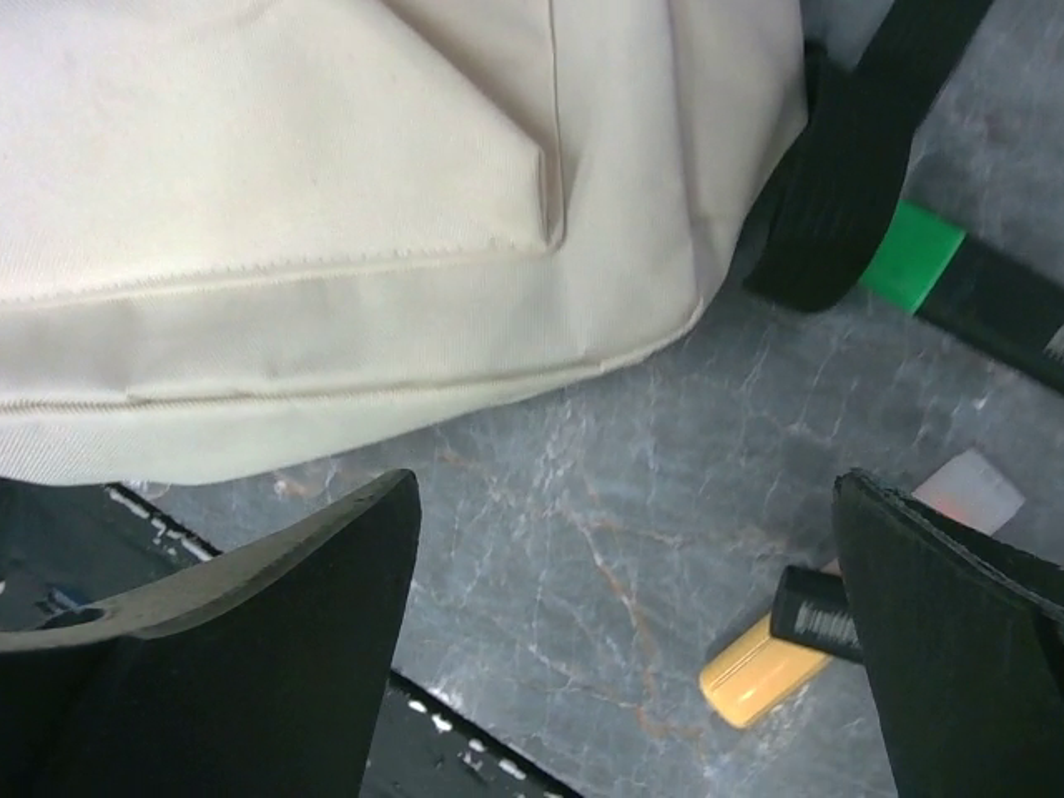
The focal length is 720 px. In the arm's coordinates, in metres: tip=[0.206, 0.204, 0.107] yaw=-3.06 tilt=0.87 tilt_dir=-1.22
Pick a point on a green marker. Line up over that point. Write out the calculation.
Green marker: pixel (1021, 325)
Going straight down, the gripper lands at: (716, 435)
Error right in the image ≈ 0.089 m
Error up in the image ≈ 0.035 m
Image right, in the arm's axes = (cos(yaw), sin(yaw)) = (cos(-3.06), sin(-3.06)) = (-0.997, -0.082)
Image up, in the arm's axes = (-sin(yaw), cos(yaw)) = (0.082, -0.997)
Move = error right · image right + error up · image up = 0.089 · (-0.997, -0.082) + 0.035 · (0.082, -0.997) = (-0.086, -0.042) m
Target = tip + move = (0.206, 0.204) + (-0.086, -0.042) = (0.120, 0.162) m
Distance to move = √((-0.086)² + (-0.042)²) = 0.096 m
Lined up to begin with (within 0.02 m)? 0.096 ≥ 0.02, so no
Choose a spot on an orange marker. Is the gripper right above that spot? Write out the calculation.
Orange marker: pixel (757, 670)
Going straight down, the gripper lands at: (716, 435)
Error right in the image ≈ 0.016 m
Error up in the image ≈ -0.074 m
Image right, in the arm's axes = (cos(yaw), sin(yaw)) = (cos(-3.06), sin(-3.06)) = (-0.997, -0.082)
Image up, in the arm's axes = (-sin(yaw), cos(yaw)) = (0.082, -0.997)
Move = error right · image right + error up · image up = 0.016 · (-0.997, -0.082) + (-0.074) · (0.082, -0.997) = (-0.022, 0.072) m
Target = tip + move = (0.206, 0.204) + (-0.022, 0.072) = (0.184, 0.276) m
Distance to move = √((-0.022)² + 0.072²) = 0.075 m
Lined up (within 0.02 m)? 0.075 ≥ 0.02, so no
